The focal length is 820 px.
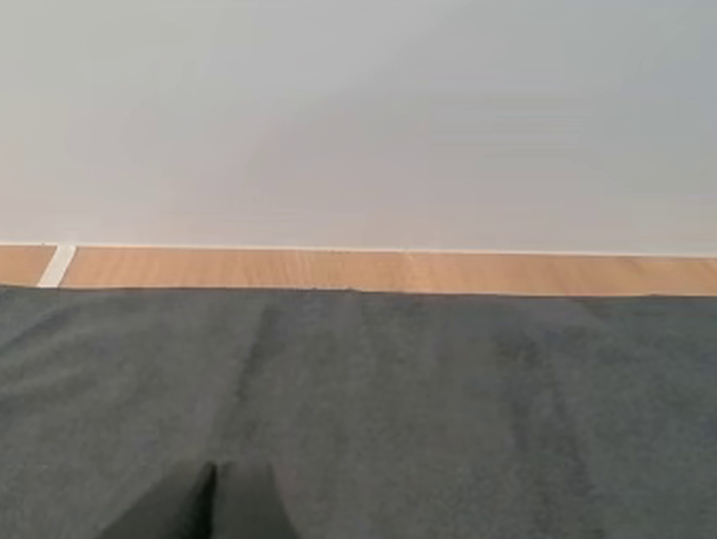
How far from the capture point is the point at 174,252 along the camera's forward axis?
48.4 cm

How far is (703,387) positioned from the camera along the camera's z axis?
0.387 m

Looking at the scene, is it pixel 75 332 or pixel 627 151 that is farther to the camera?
pixel 627 151

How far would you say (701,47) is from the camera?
0.446m

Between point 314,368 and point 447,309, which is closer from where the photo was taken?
point 314,368

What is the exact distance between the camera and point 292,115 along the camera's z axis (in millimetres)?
455

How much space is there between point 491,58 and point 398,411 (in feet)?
0.663

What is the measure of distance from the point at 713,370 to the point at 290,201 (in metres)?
0.241

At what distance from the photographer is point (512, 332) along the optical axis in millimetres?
415

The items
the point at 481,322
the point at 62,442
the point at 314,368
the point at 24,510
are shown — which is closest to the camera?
the point at 24,510

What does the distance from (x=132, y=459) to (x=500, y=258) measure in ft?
0.848

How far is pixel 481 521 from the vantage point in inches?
11.85

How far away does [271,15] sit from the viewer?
0.428 m

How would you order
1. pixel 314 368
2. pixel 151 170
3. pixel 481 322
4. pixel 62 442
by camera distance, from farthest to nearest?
pixel 151 170 → pixel 481 322 → pixel 314 368 → pixel 62 442

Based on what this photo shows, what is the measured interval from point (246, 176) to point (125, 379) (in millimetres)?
153

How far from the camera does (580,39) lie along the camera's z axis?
0.441 meters

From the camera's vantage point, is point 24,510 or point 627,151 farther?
point 627,151

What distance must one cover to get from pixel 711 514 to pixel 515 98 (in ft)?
0.785

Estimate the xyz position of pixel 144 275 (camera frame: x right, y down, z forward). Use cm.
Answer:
(-12.1, 0.4, 45.7)

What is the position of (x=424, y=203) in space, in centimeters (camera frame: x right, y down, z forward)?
(3.8, -3.8, 48.6)

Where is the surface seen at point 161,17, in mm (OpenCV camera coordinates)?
(-103, -131, 425)

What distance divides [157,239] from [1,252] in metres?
0.092

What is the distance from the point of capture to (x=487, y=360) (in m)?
0.393
